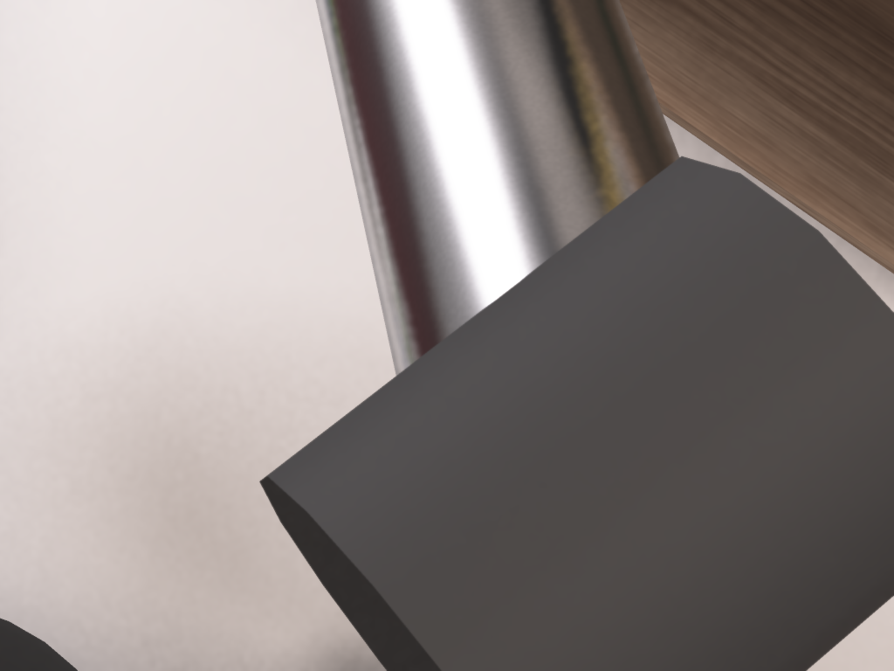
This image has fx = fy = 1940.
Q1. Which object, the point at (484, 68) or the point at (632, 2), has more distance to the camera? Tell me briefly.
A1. Farther: the point at (632, 2)

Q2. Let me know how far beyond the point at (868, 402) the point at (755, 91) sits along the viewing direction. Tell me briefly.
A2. The gap is 22.4in.

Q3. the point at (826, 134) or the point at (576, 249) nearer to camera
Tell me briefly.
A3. That's the point at (576, 249).

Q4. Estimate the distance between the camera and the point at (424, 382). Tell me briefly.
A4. The camera is 8.9in from the point at (424, 382).

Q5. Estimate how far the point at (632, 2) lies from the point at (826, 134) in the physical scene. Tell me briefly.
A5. Straight line: 3.8in.

